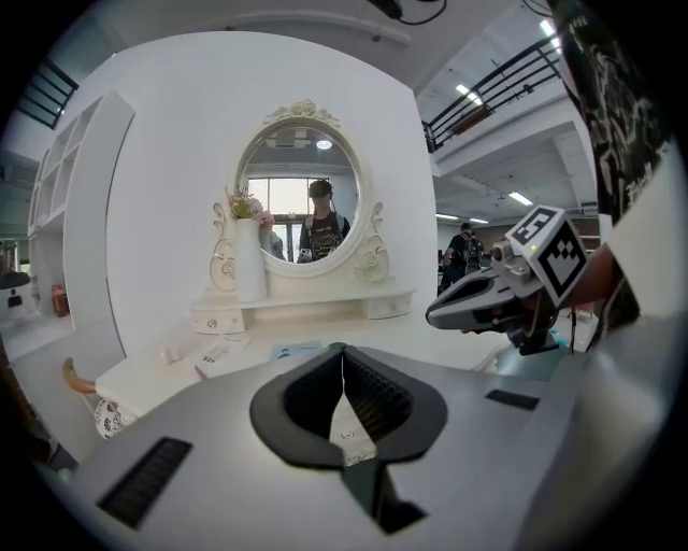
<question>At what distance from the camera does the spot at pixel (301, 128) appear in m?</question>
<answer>0.518 m</answer>
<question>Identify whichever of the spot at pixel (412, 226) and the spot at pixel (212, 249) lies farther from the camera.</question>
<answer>The spot at pixel (412, 226)</answer>
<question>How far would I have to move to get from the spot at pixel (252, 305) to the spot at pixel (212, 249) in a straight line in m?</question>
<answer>0.271 m</answer>
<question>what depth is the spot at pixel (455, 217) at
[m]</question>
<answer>4.132 m</answer>
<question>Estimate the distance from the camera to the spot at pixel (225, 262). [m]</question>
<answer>0.479 m</answer>
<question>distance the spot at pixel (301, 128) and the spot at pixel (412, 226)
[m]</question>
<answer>0.630 m</answer>
